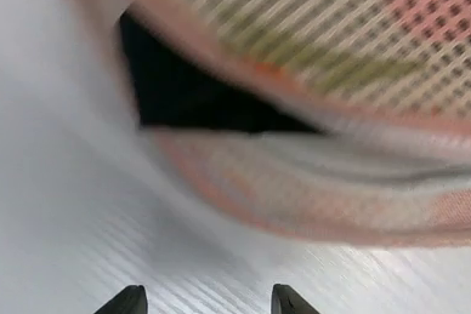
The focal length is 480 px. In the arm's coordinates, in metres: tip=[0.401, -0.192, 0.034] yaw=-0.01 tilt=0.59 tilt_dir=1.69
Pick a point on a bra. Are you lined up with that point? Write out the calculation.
Bra: pixel (198, 91)
Where the gripper would land: (207, 271)
Offset right in the image: about -0.001 m
Offset up in the image: about 0.060 m
Image right, in the arm's axes = (cos(yaw), sin(yaw)) = (cos(-0.01), sin(-0.01)) = (1.000, -0.010)
Image up, in the arm's axes = (-sin(yaw), cos(yaw)) = (0.010, 1.000)
Move = offset right * image right + offset up * image up = -0.001 * (1.000, -0.010) + 0.060 * (0.010, 1.000) = (0.000, 0.060) m
Goal = tip + move = (0.401, -0.192) + (0.000, 0.060) = (0.401, -0.132) m
Length of the move = sqrt(0.000^2 + 0.060^2) = 0.060 m
Lined up (within 0.02 m)? 0.060 >= 0.02, so no
